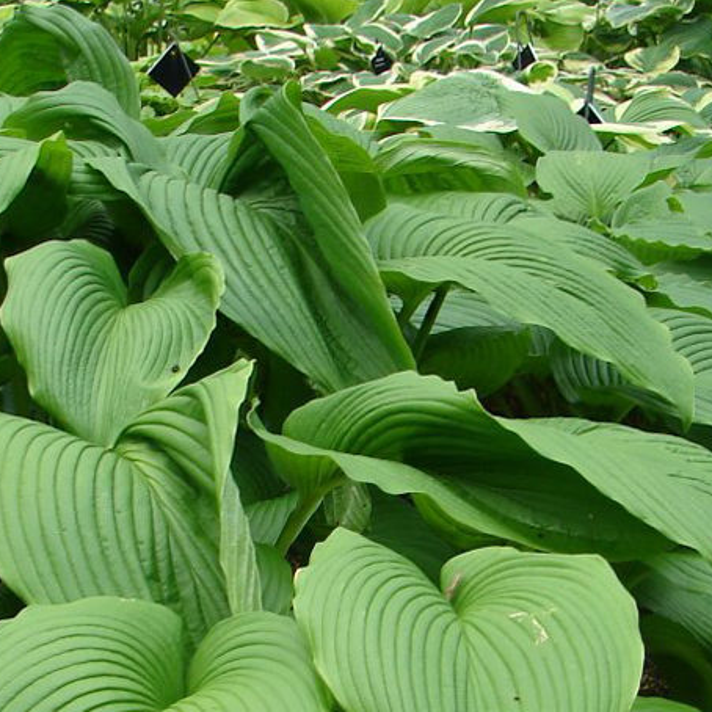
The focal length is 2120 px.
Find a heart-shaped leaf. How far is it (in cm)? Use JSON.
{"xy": [104, 333], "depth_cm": 215.3}
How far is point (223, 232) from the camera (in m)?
2.280
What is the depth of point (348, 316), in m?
2.285
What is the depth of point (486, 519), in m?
2.018
